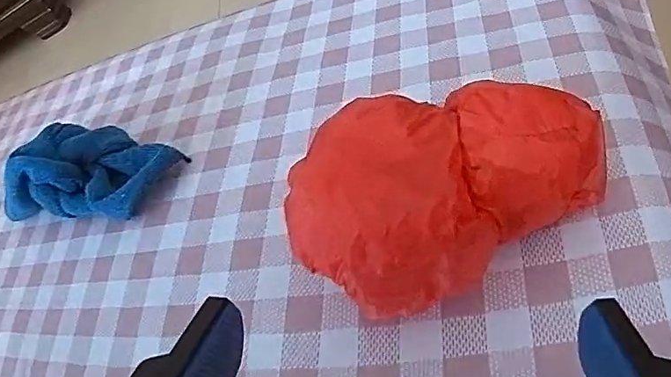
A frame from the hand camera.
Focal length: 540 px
Which is the more distant of the orange bag near (404, 195) and the blue cloth near (73, 171)?
a: the blue cloth b: the orange bag
=> a
how long the orange bag near (404, 195) is?
a: 6.5 inches b: 16.3 inches c: 10.3 inches d: 4.1 inches
=> d
is the orange bag near (404, 195) over 4 inches wide
a: Yes b: No
=> b
How much distance lies between the blue cloth near (73, 171) and the orange bag near (404, 195), point to point?
a: 2.2 inches b: 4.1 inches c: 7.6 inches d: 13.9 inches
=> c
